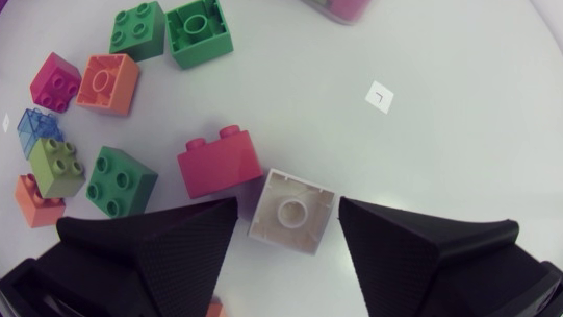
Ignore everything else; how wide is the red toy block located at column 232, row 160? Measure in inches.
0.7 inches
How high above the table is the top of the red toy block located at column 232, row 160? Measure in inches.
1.2 inches
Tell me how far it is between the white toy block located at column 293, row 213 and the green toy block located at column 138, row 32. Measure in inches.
5.0 inches
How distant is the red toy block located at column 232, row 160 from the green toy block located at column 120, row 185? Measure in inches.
2.5 inches
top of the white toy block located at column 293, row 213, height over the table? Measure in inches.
0.9 inches
